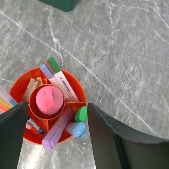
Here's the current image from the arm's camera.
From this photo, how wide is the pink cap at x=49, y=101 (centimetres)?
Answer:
4.2 cm.
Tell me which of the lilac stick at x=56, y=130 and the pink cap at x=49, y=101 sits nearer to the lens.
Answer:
The pink cap.
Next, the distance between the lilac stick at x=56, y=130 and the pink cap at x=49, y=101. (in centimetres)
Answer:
7.6 cm.
